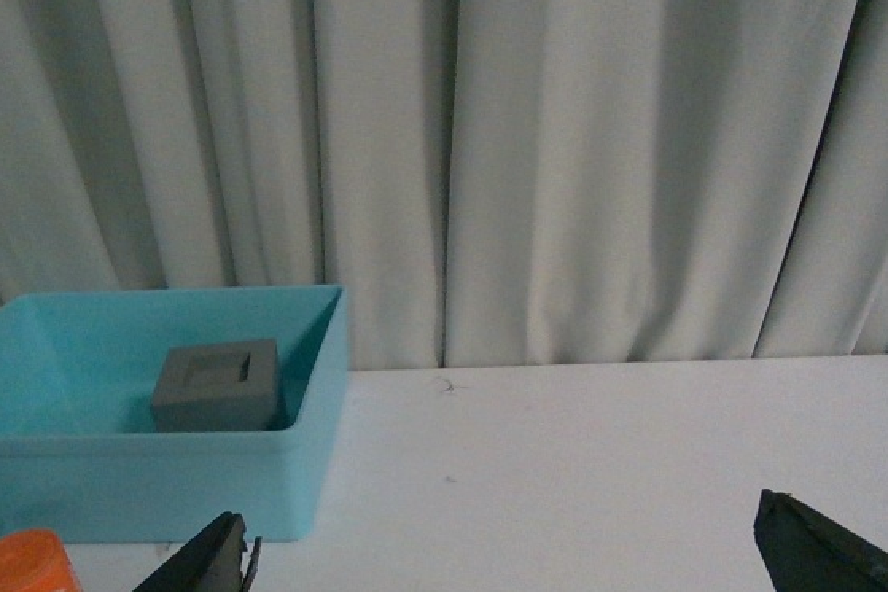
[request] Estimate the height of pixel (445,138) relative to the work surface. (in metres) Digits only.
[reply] 0.236
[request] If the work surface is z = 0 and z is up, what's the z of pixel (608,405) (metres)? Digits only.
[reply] 0.000
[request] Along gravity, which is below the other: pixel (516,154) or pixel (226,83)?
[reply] pixel (516,154)
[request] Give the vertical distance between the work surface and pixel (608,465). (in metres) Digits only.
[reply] 0.000
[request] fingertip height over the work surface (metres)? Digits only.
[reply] 0.276
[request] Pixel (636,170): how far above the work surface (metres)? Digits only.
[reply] 0.205
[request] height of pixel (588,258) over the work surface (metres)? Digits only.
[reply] 0.120
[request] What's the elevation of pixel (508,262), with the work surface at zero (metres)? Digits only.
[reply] 0.125
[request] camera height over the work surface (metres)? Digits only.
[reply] 0.347
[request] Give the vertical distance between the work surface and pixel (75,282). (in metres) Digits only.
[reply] 0.118
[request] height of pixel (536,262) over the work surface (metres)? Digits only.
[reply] 0.124
